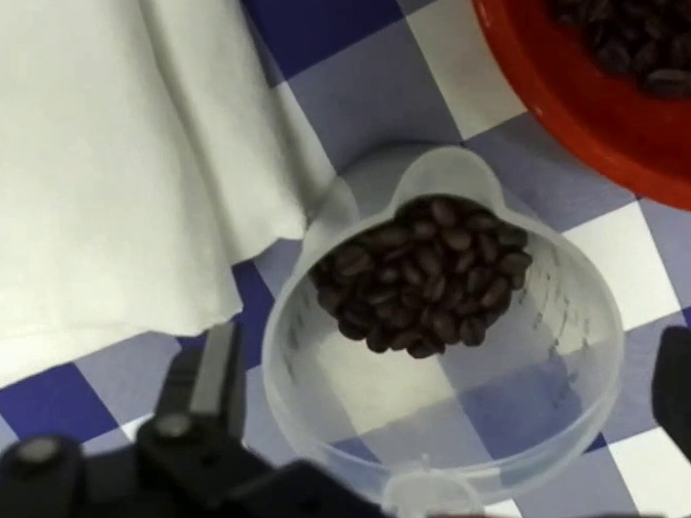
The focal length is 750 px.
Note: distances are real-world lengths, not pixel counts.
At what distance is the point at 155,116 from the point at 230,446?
0.416 ft

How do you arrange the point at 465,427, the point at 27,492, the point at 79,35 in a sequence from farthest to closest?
the point at 465,427 → the point at 79,35 → the point at 27,492

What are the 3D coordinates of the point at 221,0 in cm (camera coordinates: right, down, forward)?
(-3.5, -7.4, 21.3)

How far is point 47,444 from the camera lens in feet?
0.343

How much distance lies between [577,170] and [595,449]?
0.109 metres

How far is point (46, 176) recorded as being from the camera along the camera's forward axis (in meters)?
0.221

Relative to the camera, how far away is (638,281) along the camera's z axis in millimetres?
256

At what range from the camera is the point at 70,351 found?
0.251m

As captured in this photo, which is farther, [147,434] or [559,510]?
[559,510]

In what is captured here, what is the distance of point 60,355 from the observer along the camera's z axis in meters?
0.252

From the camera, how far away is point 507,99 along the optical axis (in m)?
0.234

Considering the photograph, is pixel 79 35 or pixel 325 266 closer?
pixel 79 35

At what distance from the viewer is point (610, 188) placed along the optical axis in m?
0.244

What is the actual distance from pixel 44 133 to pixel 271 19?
7.5cm

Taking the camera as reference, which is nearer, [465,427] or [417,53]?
[417,53]

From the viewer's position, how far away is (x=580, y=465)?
285 mm

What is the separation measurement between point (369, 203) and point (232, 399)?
93mm

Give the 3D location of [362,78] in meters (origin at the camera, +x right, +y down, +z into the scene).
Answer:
(0.005, -0.056, 0.232)

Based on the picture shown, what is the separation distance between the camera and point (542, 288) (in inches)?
10.08

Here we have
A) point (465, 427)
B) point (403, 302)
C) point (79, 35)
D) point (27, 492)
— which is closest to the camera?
point (27, 492)

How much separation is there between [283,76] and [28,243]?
9.5 centimetres

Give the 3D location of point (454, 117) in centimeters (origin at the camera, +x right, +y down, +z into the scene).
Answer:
(3.4, -4.4, 23.6)

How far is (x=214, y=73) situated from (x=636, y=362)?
17.4 centimetres
